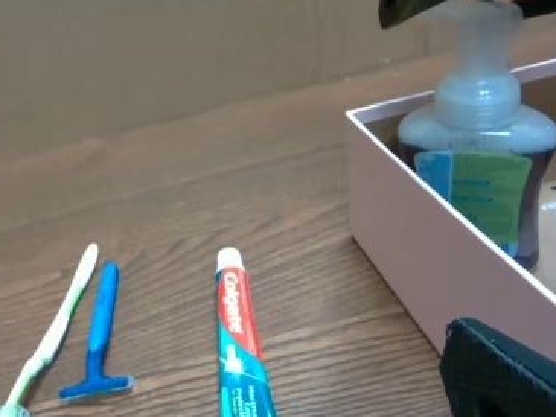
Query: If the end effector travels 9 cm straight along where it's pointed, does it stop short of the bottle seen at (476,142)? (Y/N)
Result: Y
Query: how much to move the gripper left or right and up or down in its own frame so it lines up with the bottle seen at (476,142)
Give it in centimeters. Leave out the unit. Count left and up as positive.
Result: (-14.3, -3.3)
